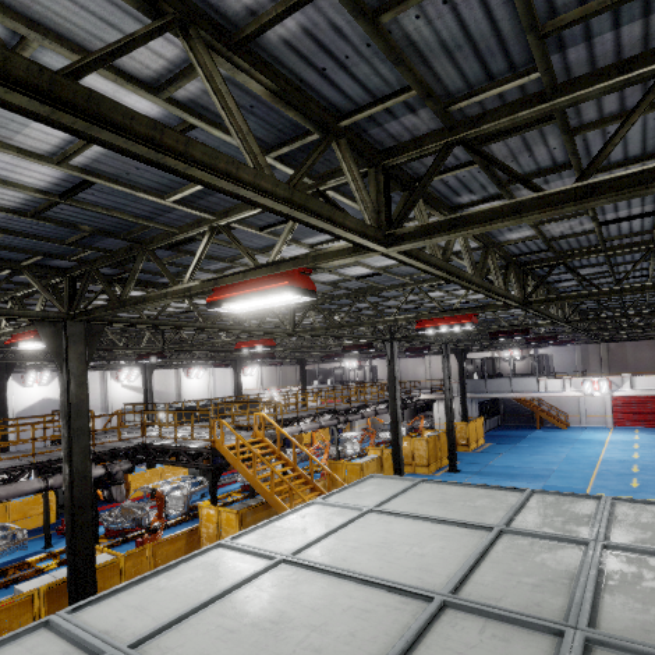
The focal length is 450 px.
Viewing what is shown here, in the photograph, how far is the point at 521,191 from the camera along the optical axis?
274 inches

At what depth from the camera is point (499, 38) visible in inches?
148

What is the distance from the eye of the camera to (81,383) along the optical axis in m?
9.44

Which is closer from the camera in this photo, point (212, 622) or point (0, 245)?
point (212, 622)

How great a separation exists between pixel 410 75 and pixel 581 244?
8042 mm

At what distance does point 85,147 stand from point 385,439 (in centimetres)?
3538

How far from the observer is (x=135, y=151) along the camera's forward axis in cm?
278

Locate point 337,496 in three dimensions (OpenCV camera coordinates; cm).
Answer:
(17, 292, 740)

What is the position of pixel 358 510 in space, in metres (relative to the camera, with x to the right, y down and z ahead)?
(0.47, 2.81, 6.58)

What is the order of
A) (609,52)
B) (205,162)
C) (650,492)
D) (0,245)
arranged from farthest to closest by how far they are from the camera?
1. (650,492)
2. (0,245)
3. (609,52)
4. (205,162)

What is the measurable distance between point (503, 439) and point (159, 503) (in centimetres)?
3076

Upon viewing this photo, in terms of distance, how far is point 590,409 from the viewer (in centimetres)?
4314

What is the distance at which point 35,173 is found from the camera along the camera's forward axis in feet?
17.9

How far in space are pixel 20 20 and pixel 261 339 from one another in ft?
44.7

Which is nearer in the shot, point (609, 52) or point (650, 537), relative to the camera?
point (609, 52)

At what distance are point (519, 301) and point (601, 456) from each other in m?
24.7

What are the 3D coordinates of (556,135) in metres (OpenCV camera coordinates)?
(2.63, -2.17, 5.35)

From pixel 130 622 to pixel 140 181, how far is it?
498cm

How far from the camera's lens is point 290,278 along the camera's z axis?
5867mm

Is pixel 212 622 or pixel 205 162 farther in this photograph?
pixel 212 622

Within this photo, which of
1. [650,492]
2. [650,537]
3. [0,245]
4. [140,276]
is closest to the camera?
[650,537]

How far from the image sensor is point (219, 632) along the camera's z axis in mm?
3533

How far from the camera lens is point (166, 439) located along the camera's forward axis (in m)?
18.4
